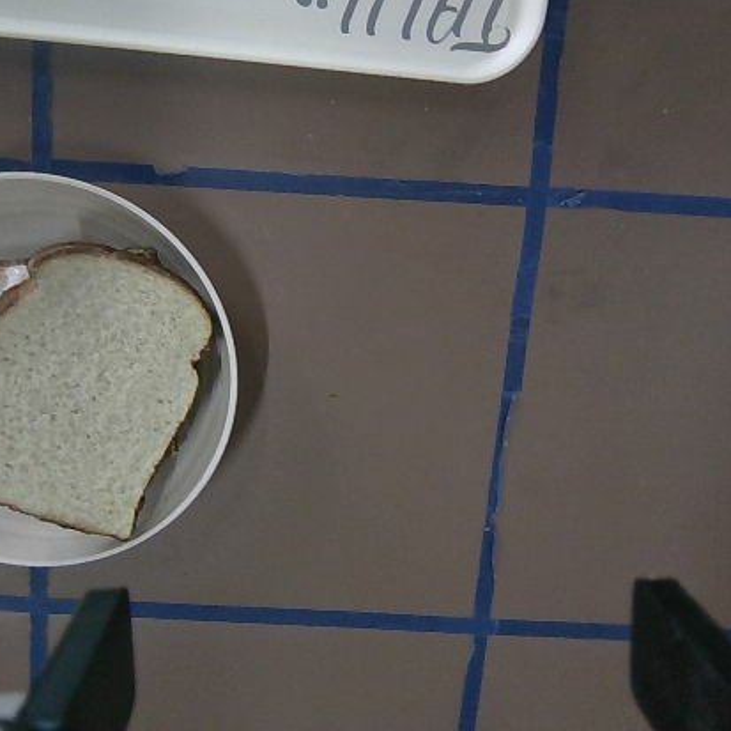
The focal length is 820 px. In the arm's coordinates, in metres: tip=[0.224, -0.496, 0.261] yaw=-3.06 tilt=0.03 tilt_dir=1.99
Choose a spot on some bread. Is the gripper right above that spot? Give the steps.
Bread: pixel (66, 404)
Where the gripper would land: (334, 347)
Offset right in the image ≈ -0.128 m
Offset up in the image ≈ -0.018 m
Image right, in the arm's axes = (cos(yaw), sin(yaw)) = (cos(-3.06), sin(-3.06)) = (-0.997, -0.082)
Image up, in the arm's axes = (-sin(yaw), cos(yaw)) = (0.082, -0.997)
Move = offset right · image right + offset up · image up = -0.128 · (-0.997, -0.082) + (-0.018) · (0.082, -0.997) = (0.126, 0.028) m
New position = tip + move = (0.224, -0.496) + (0.126, 0.028) = (0.350, -0.468) m
Distance to move = √(0.126² + 0.028²) = 0.129 m
Lined up (within 0.02 m)? 0.129 ≥ 0.02, so no
